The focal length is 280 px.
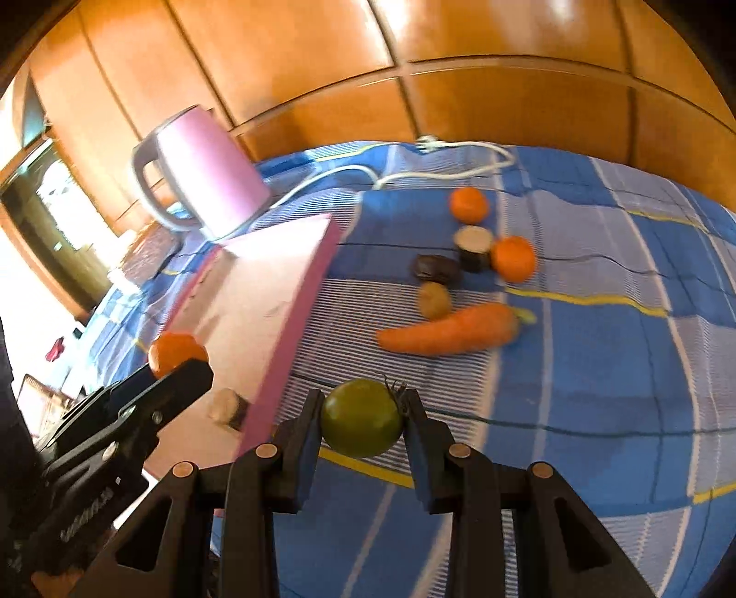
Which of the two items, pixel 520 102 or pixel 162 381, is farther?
pixel 520 102

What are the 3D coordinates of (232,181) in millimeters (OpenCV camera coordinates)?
(-201, -216, 368)

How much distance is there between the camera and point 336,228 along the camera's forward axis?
11.41 inches

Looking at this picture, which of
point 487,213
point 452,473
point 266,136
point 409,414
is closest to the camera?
point 452,473

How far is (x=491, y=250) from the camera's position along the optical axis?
0.674ft

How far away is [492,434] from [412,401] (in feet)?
0.25

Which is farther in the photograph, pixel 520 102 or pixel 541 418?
pixel 520 102

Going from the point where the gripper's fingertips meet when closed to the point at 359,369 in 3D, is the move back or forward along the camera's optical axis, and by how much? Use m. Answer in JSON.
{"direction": "forward", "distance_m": 0.068}

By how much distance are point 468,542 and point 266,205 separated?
0.49 meters

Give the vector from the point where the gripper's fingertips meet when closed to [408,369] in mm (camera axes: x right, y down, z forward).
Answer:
(30, -4, 58)

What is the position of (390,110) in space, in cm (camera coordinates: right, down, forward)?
(4.8, -35.0, 37.2)

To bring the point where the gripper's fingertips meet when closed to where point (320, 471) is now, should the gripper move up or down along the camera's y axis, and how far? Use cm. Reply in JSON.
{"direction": "down", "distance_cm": 5.7}

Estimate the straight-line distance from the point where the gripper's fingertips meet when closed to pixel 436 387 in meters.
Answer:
0.06

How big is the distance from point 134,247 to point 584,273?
729mm

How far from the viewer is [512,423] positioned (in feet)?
0.46

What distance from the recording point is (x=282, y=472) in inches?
2.75

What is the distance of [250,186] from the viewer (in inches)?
15.57

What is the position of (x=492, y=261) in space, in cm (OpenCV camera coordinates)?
(10.4, -4.7, 20.5)

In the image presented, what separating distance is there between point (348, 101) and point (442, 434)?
508 mm

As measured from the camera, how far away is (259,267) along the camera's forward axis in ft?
1.05

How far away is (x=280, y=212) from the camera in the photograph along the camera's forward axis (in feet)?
1.25

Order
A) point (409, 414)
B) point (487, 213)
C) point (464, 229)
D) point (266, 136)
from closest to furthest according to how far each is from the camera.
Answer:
point (409, 414) → point (464, 229) → point (487, 213) → point (266, 136)

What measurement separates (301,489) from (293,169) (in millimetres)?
571

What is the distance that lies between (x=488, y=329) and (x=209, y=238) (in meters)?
0.45

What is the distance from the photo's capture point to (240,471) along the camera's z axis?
6.5cm

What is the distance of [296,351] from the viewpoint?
21.9 centimetres
